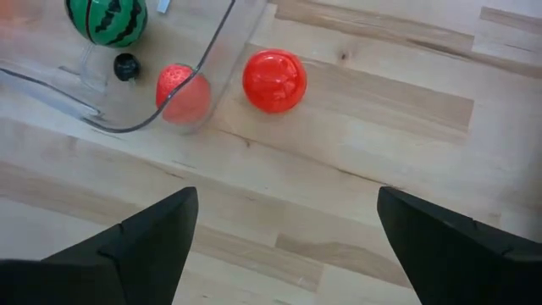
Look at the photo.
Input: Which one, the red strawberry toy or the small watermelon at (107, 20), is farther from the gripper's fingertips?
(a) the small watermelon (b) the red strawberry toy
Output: a
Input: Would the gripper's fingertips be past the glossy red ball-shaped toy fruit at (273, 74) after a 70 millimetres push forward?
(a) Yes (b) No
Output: b
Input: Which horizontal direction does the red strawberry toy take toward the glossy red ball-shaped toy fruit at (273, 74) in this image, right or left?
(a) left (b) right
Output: b
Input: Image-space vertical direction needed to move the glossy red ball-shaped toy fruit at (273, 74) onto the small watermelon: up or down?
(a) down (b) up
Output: b
